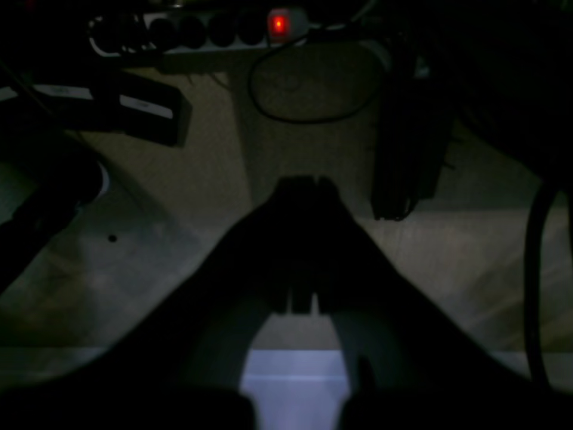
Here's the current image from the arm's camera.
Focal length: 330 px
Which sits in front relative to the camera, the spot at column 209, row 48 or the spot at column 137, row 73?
The spot at column 209, row 48.
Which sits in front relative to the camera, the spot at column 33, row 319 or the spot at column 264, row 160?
The spot at column 264, row 160.
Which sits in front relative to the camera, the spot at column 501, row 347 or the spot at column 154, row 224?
The spot at column 154, row 224.
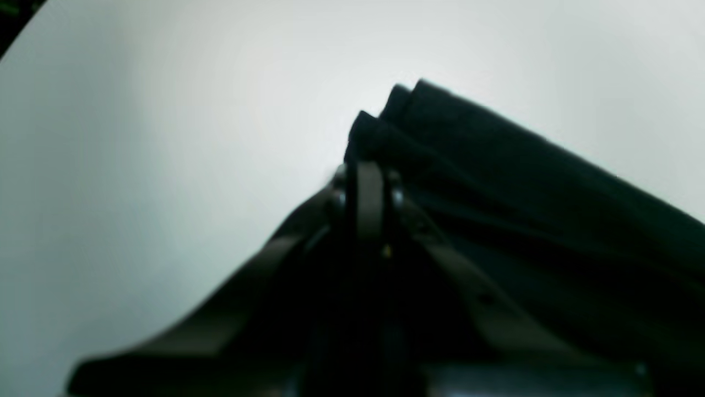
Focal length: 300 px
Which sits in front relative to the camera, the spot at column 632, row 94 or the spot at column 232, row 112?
The spot at column 232, row 112.
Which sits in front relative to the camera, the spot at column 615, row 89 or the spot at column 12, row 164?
The spot at column 12, row 164.
